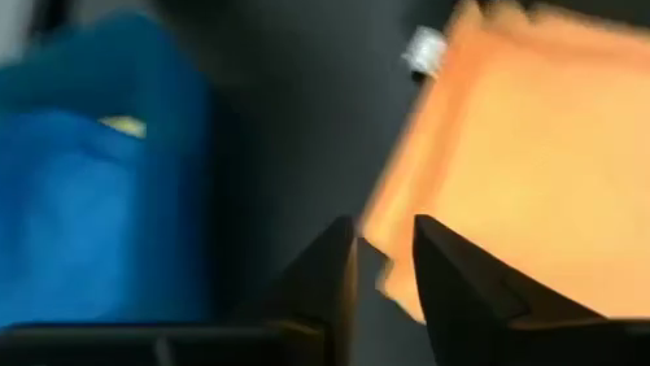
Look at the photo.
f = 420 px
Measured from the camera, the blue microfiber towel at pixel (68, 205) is 23 centimetres away.
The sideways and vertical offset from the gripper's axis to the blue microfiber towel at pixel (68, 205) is 17 centimetres left and 5 centimetres down.
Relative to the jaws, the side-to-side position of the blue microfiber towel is 17 centimetres left.
